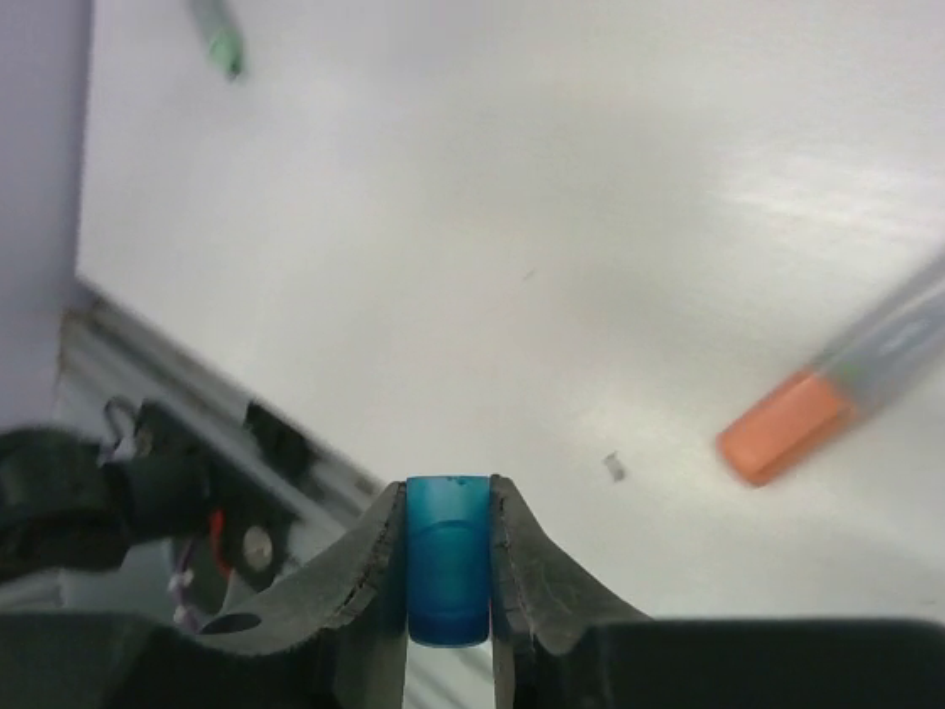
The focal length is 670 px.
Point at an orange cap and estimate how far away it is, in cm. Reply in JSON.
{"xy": [804, 412], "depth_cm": 21.6}
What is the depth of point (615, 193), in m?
0.27
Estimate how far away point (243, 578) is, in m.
0.46
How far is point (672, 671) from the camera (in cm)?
3.2
